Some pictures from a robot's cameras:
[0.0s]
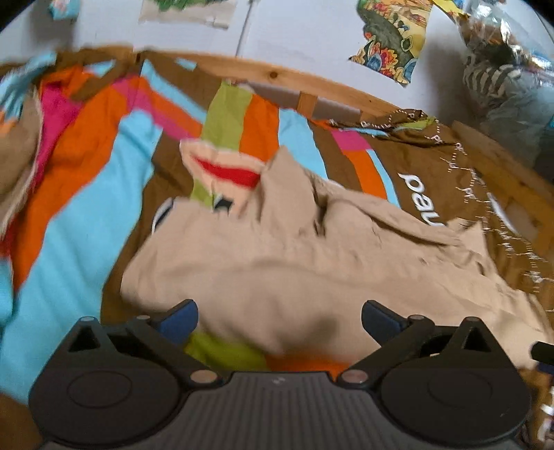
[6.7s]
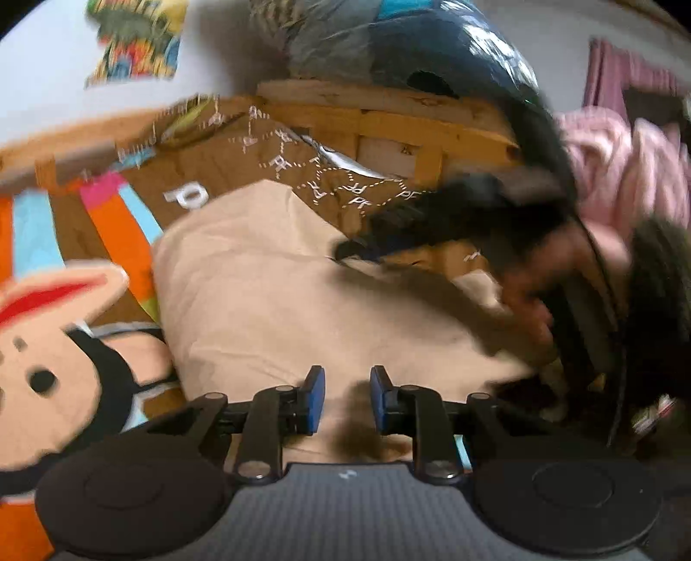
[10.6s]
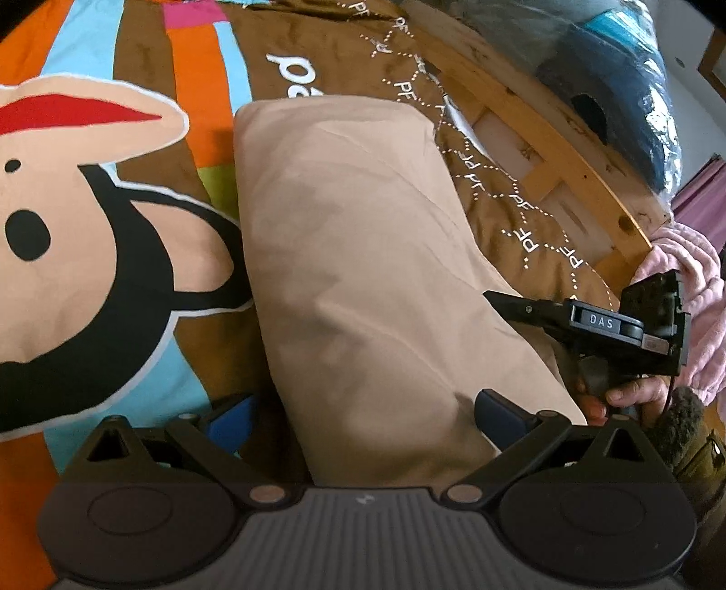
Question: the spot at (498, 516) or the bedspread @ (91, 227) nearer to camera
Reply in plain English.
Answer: Looking at the spot at (498, 516) and the bedspread @ (91, 227), the camera sits closer to the spot at (498, 516).

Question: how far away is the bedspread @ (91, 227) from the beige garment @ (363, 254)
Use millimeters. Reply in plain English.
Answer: From the beige garment @ (363, 254) to the bedspread @ (91, 227) it is 162 millimetres.

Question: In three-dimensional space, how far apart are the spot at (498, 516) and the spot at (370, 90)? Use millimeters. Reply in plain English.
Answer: The 3D distance between the spot at (498, 516) and the spot at (370, 90) comes to 496 millimetres.

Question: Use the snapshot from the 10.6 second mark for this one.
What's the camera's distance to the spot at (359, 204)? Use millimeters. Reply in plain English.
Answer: Measured from the camera, the spot at (359, 204) is 171 millimetres away.

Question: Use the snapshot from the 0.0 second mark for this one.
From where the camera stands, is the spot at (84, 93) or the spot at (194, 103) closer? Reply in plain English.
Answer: Of the spot at (84, 93) and the spot at (194, 103), the camera is closer to the spot at (84, 93).

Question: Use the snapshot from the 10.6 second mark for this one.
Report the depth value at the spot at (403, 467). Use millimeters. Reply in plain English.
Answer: The depth of the spot at (403, 467) is 119 millimetres.

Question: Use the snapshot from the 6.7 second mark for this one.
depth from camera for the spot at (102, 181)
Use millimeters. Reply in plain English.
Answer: Looking through the camera, the spot at (102, 181) is about 443 millimetres away.

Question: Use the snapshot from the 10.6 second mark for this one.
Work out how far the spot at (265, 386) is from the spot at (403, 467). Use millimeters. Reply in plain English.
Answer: The segment joining the spot at (265, 386) and the spot at (403, 467) has a length of 83 millimetres.

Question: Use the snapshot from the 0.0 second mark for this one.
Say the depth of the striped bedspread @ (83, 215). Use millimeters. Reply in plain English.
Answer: The distance from the camera to the striped bedspread @ (83, 215) is 172 millimetres.

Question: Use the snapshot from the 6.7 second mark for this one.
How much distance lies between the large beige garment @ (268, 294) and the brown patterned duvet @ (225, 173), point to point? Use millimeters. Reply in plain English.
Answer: Going straight from the large beige garment @ (268, 294) to the brown patterned duvet @ (225, 173) covers 406 millimetres.

